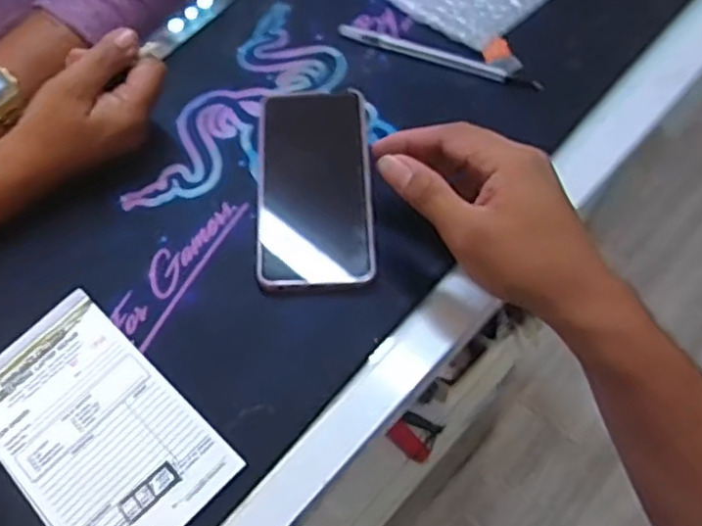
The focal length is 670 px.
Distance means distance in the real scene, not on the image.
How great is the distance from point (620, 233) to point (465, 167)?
136.0cm

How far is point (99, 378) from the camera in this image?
40.6cm

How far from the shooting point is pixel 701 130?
1809 millimetres

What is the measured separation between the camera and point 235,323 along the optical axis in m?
0.430

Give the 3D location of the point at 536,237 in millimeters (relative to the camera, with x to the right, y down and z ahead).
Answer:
(95, -13, 369)

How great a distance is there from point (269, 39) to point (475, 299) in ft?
0.905

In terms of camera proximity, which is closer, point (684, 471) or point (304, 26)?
point (684, 471)

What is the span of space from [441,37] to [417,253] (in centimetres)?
19.2

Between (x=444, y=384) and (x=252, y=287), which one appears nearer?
(x=252, y=287)

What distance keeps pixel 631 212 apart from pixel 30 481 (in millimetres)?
1488

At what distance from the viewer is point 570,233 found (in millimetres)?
379

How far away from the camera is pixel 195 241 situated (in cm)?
45.7

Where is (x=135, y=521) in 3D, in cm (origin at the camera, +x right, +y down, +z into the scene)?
(-12.5, 15.0, 36.6)

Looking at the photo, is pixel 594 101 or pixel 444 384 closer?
pixel 594 101

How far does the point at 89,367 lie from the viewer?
40.9 centimetres

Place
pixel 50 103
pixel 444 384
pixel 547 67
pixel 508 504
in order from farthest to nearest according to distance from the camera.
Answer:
pixel 508 504, pixel 444 384, pixel 547 67, pixel 50 103

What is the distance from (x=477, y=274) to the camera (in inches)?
15.26

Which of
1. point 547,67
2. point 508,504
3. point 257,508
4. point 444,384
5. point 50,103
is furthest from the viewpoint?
point 508,504

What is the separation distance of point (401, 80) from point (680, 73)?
0.193 meters

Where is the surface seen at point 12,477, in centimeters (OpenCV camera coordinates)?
(-20.6, 13.1, 37.5)

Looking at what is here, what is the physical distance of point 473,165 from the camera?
15.54 inches

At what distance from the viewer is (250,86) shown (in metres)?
0.528

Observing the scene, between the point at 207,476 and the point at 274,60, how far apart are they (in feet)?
1.076
